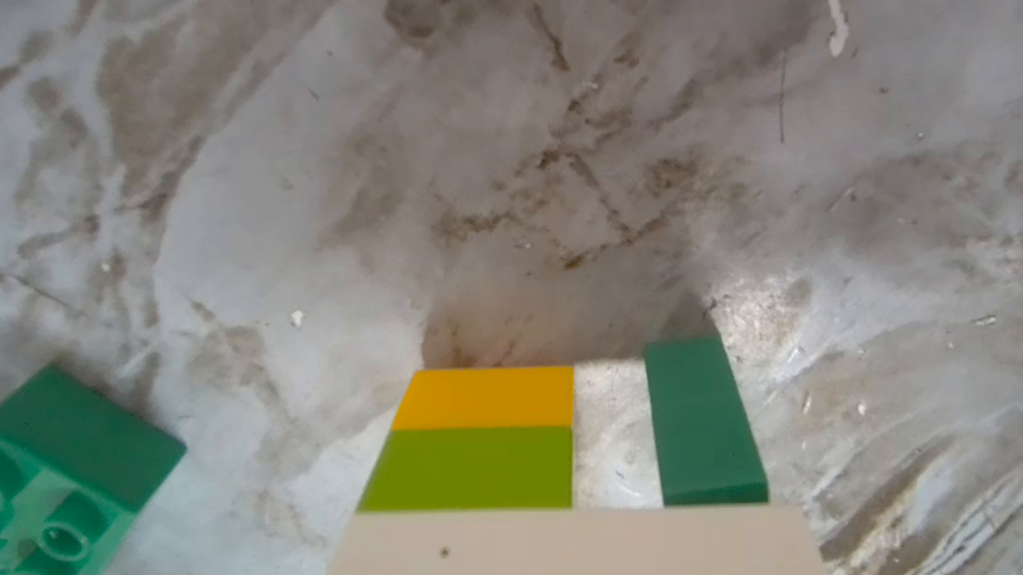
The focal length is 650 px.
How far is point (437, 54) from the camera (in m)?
0.11
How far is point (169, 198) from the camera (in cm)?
11.8
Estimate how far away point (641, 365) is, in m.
0.13
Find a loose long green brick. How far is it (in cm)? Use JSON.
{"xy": [45, 496], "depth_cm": 12.2}
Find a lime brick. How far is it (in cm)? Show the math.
Location: (472, 464)
Opposite edges: (374, 471), (572, 466)
Apparent size = sqrt((572 - 374)^2 + (471 - 466)^2) = 198 px
Physical size ≈ 3.0 cm
Distance from the camera = focal length * physical size / apparent size = 650 * 3.0 / 198 = 9.8 cm
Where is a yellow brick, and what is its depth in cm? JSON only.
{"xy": [485, 395], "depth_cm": 11.6}
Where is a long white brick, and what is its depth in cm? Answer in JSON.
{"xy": [565, 565], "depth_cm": 8.0}
